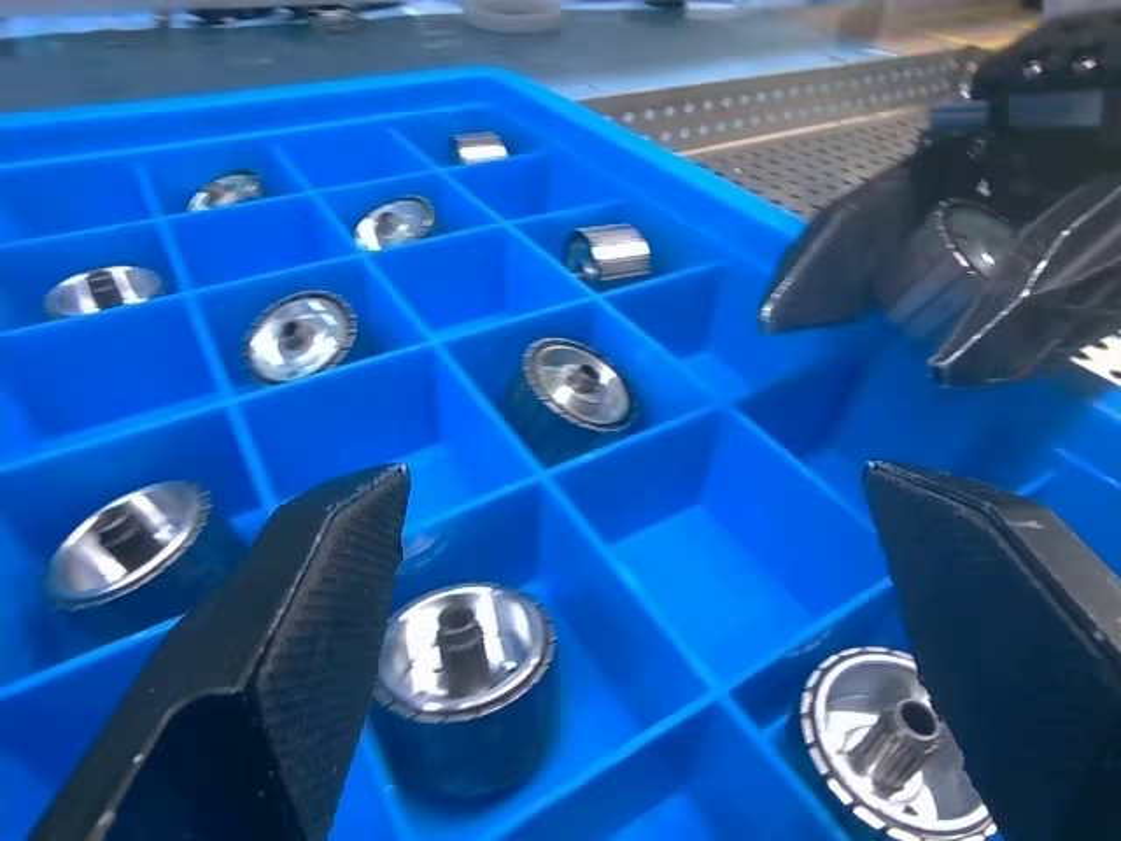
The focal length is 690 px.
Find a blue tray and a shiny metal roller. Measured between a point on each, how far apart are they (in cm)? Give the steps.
Blue tray: pixel (697, 552), depth ≈ 18.1 cm
Shiny metal roller: pixel (605, 254), depth ≈ 24.0 cm
Difference in the image plane ≈ 9.6 cm
Depth difference = 24.0 - 18.1 = 5.9 cm
Total distance = sqrt(difference in the image plane^2 + depth difference^2) = sqrt(9.6^2 + 5.9^2) = 11.3 cm
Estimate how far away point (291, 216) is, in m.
0.25
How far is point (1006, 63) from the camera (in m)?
0.15
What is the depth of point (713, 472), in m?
0.18
